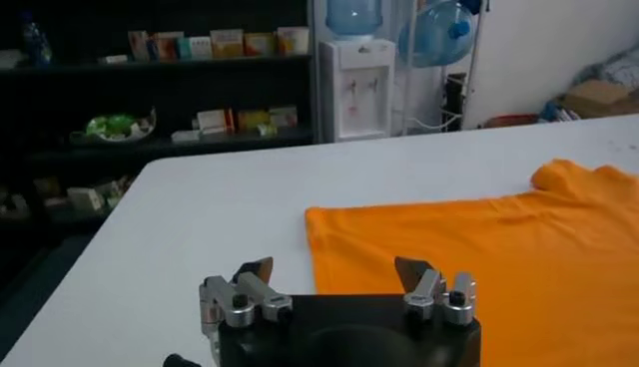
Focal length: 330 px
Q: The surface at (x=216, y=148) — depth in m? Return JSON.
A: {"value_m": 1.73}
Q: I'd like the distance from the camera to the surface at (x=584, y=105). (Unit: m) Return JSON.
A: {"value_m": 1.95}
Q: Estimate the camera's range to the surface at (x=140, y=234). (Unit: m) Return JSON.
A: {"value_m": 0.41}
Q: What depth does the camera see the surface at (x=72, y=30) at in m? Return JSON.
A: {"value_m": 1.52}
